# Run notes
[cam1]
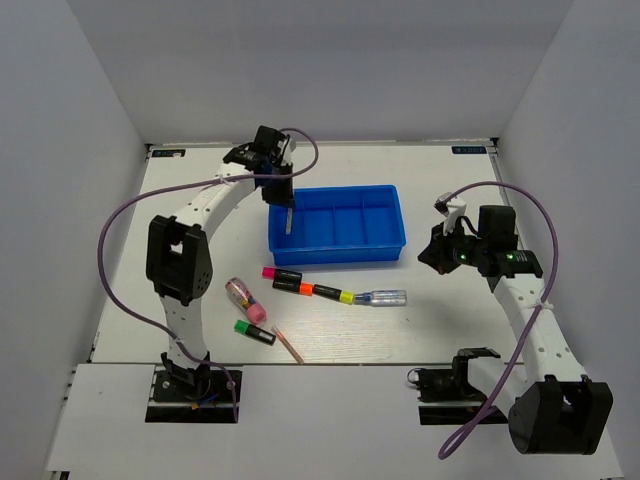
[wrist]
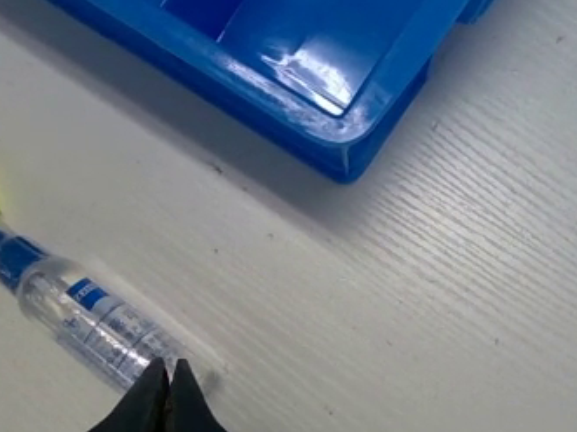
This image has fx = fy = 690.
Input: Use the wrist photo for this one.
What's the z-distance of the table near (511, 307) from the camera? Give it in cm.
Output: Roughly 27.9 centimeters from the viewpoint.
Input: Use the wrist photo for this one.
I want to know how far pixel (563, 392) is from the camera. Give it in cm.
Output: 27.2 centimeters, roughly.
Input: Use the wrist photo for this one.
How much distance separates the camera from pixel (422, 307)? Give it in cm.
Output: It's 28.3 centimeters away.
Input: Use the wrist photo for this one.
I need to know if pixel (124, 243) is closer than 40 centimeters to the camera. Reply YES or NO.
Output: YES.
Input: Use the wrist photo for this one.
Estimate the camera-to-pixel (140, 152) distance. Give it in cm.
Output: Looks like 30.8 centimeters.
